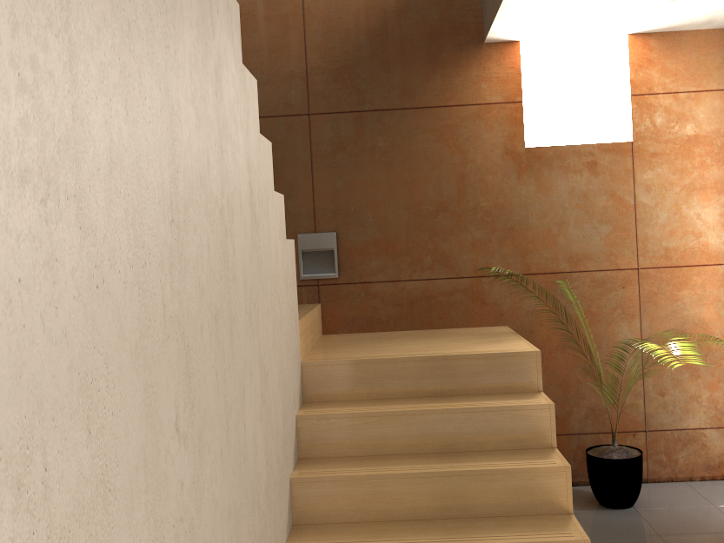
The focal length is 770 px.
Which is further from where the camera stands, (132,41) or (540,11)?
(540,11)

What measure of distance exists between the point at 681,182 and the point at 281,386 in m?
2.71

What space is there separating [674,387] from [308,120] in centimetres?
255

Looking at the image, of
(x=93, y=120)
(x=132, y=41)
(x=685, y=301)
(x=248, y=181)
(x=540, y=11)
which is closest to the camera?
(x=93, y=120)

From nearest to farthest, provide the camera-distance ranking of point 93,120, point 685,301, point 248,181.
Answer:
point 93,120 → point 248,181 → point 685,301

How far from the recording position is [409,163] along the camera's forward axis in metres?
4.35

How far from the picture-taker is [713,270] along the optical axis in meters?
4.30

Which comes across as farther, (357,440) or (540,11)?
(540,11)

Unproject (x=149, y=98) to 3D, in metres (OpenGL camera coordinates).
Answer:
(-0.39, 0.32, -1.43)

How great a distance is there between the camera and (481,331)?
13.7 feet

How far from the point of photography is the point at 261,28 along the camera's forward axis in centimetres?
436

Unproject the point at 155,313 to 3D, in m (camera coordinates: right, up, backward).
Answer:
(-0.38, -0.08, -1.40)

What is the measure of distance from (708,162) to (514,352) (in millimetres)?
1837

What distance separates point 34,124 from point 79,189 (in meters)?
0.15

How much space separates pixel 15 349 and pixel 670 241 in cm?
403

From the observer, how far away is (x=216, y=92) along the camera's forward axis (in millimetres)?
1996

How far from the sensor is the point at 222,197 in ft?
6.55

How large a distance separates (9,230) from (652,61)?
4099mm

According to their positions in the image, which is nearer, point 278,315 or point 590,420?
point 278,315

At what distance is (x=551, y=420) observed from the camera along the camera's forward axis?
312 centimetres

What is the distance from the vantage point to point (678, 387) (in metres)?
4.33

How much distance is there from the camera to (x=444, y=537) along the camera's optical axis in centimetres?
272

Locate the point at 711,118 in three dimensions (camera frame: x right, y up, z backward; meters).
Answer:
(1.95, 0.85, -4.27)
